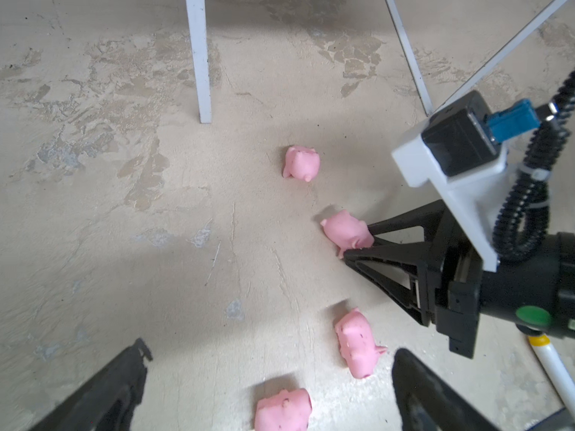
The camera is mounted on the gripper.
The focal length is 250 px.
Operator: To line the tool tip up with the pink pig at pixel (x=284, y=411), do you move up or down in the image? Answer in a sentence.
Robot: In the camera picture, the vertical way to aim at the pink pig at pixel (x=284, y=411) is down.
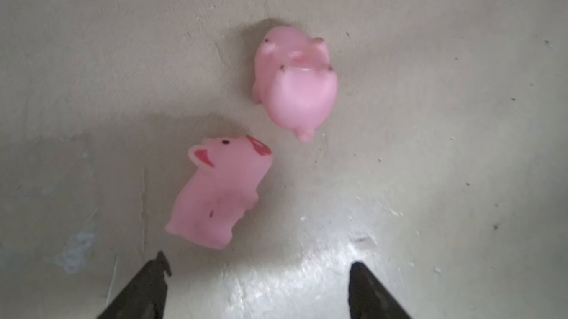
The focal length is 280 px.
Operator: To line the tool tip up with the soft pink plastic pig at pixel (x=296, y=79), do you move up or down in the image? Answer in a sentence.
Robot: In the camera picture, the vertical way to aim at the soft pink plastic pig at pixel (x=296, y=79) is up.
